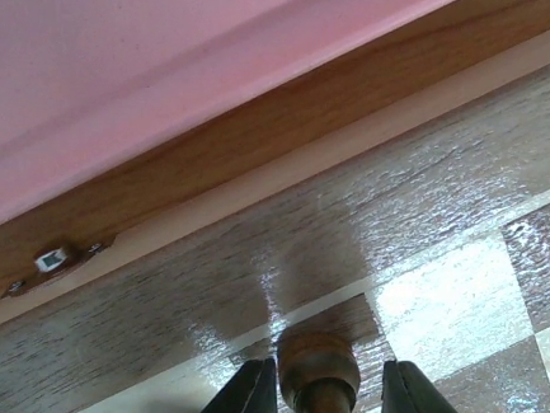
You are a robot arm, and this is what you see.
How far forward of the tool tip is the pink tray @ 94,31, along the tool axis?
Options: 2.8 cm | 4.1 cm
2.8 cm

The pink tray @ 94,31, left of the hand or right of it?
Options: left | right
left

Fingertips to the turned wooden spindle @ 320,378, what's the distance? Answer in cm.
0.4 cm

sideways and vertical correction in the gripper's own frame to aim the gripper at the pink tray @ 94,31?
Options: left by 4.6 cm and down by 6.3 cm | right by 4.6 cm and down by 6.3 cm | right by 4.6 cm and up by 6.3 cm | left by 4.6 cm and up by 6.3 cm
left by 4.6 cm and up by 6.3 cm

